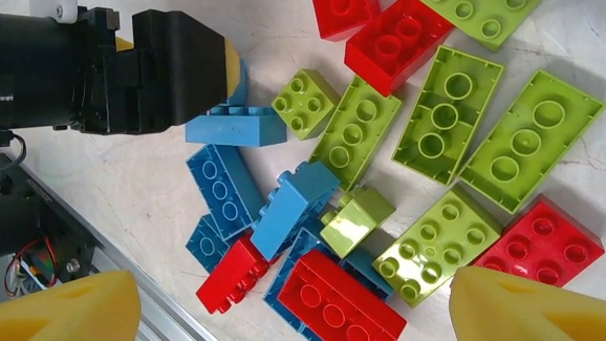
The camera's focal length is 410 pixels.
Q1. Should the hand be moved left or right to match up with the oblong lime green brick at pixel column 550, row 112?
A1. Right.

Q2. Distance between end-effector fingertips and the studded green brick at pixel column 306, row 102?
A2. Approx. 159 mm.

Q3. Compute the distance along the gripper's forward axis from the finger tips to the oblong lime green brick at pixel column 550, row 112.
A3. Approx. 108 mm.

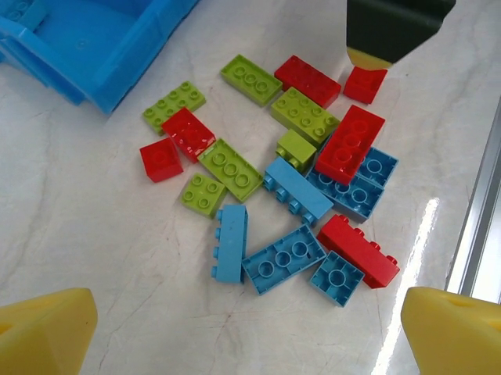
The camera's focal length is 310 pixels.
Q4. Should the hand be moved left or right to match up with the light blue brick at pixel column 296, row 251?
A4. Right.

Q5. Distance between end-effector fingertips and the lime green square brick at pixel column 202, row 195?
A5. Approx. 192 mm.

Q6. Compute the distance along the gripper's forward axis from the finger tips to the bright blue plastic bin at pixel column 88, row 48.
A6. Approx. 342 mm.

